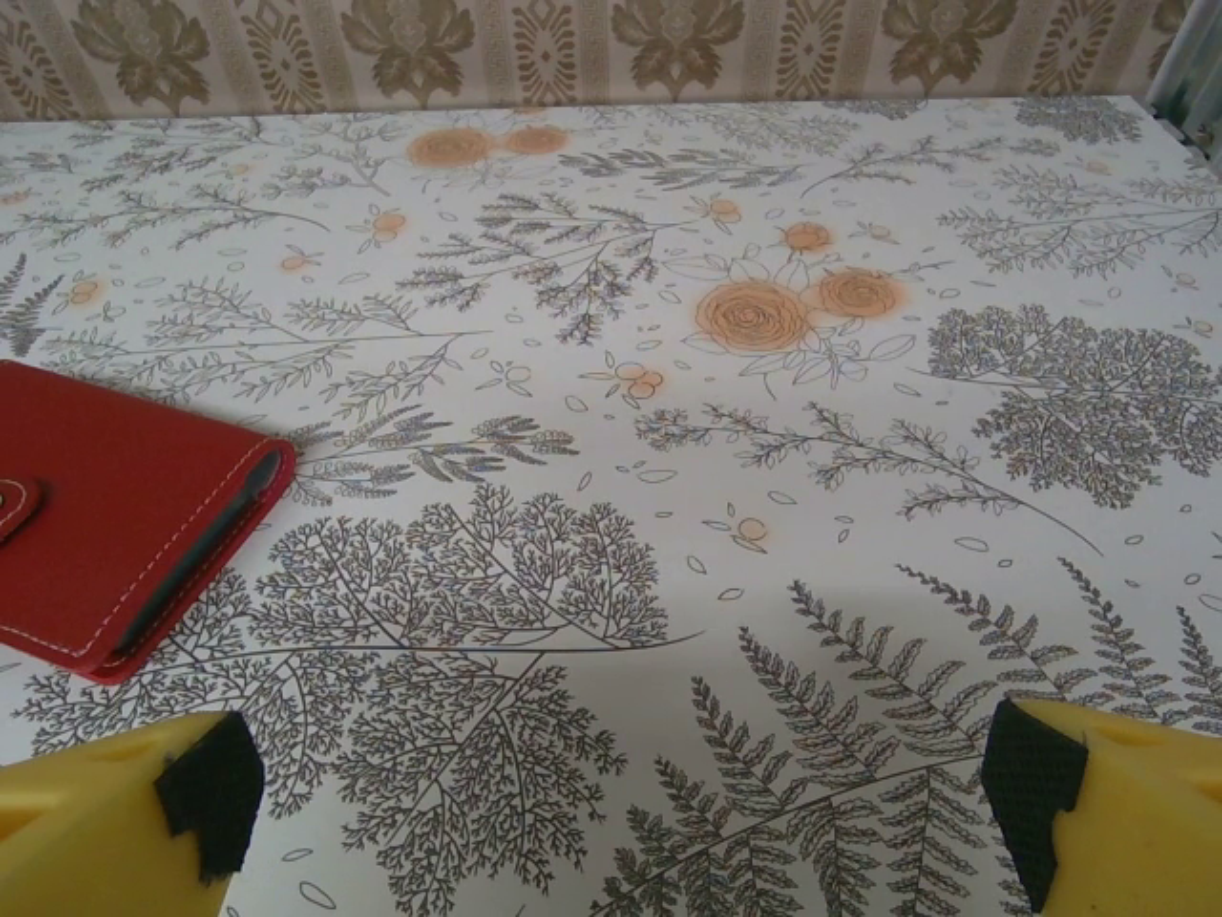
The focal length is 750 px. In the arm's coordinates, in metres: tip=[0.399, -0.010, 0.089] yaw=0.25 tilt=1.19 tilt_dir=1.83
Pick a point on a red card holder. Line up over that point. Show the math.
Red card holder: pixel (128, 495)
Spot straight below the gripper: (633, 889)
Gap right in the picture ≈ -0.129 m
Gap up in the picture ≈ 0.088 m
Picture right, in the arm's axes = (cos(yaw), sin(yaw)) = (cos(0.25), sin(0.25)) = (0.969, 0.247)
Picture up, in the arm's axes = (-sin(yaw), cos(yaw)) = (-0.247, 0.969)
Move = gap right × picture right + gap up × picture up = -0.129 × (0.969, 0.247) + 0.088 × (-0.247, 0.969) = (-0.147, 0.053) m
Goal = tip + move = (0.399, -0.010) + (-0.147, 0.053) = (0.252, 0.043) m
Length of the move = √((-0.147)² + 0.053²) = 0.156 m
Lined up before moving (within 0.02 m)? 0.156 ≥ 0.02, so no
